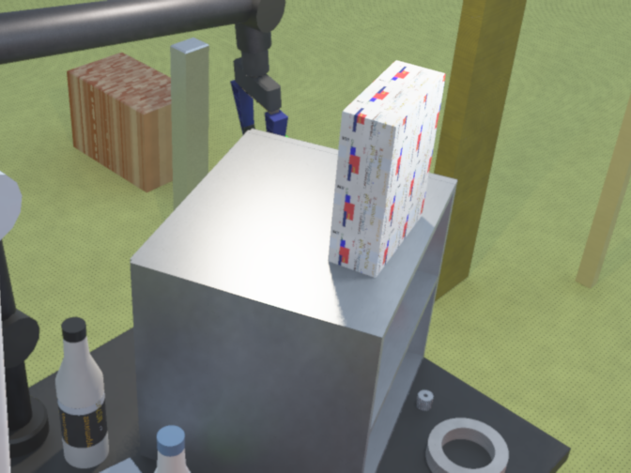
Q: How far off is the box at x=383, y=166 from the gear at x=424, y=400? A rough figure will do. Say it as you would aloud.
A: forty-nine centimetres
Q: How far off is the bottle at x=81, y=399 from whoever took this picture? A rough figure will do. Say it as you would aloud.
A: one hundred nineteen centimetres
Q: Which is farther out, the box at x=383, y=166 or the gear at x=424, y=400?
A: the gear
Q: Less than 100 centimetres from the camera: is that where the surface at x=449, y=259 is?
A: no
